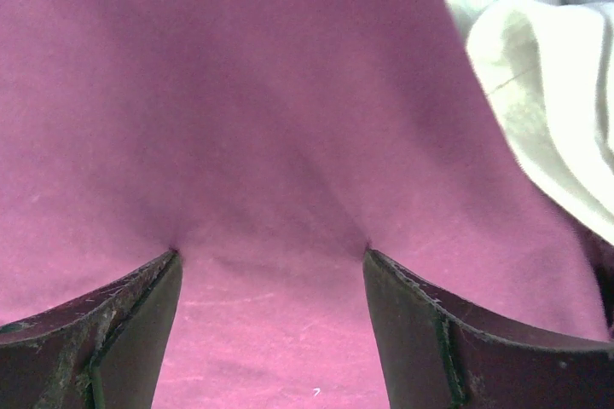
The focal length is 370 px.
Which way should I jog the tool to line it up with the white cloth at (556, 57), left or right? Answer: right
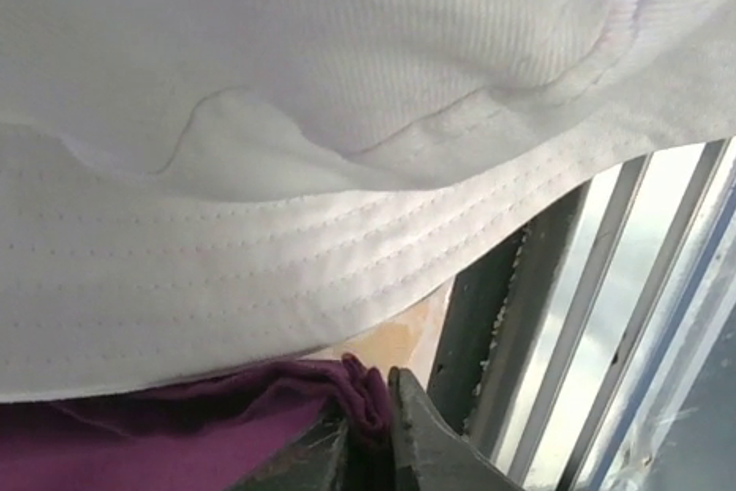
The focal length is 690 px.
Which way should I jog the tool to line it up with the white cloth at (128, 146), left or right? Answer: left
